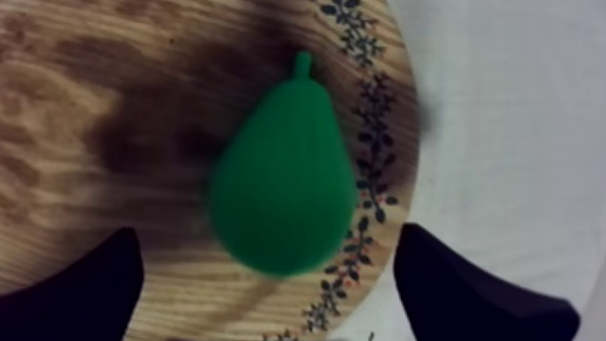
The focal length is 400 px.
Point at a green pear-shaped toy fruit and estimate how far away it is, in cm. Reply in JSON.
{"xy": [281, 195], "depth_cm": 14.7}
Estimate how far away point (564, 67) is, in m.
0.202
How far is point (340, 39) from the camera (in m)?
0.174
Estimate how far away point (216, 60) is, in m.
0.175
